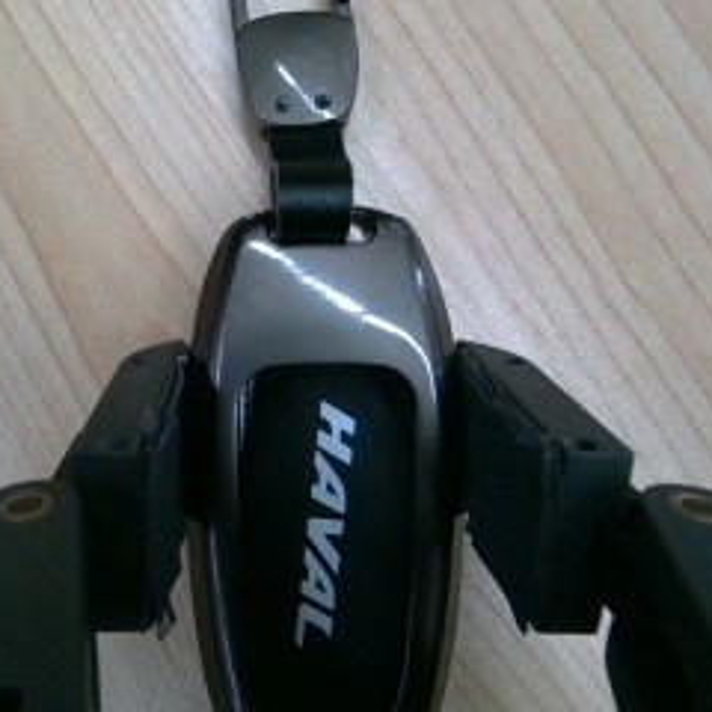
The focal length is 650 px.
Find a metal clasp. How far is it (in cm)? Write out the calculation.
Position in the image: (295, 45)
Edge pixels: (238, 67), (358, 52)
Span in the image = sqrt((358 - 238)^2 + (67 - 52)^2) = 121 px
True span ≈ 2.1 cm
Depth = focal length * true span / span in the image = 650 * 2.1 / 121 = 11.3 cm
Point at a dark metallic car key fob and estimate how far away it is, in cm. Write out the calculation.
Position in the image: (321, 496)
Edge pixels: (191, 458), (440, 458)
Span in the image = 440 - 191 = 249 px
True span ≈ 3.3 cm
Depth = focal length * true span / span in the image = 650 * 3.3 / 249 = 8.6 cm
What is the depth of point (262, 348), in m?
0.09
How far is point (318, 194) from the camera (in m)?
0.09
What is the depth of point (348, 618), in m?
0.08
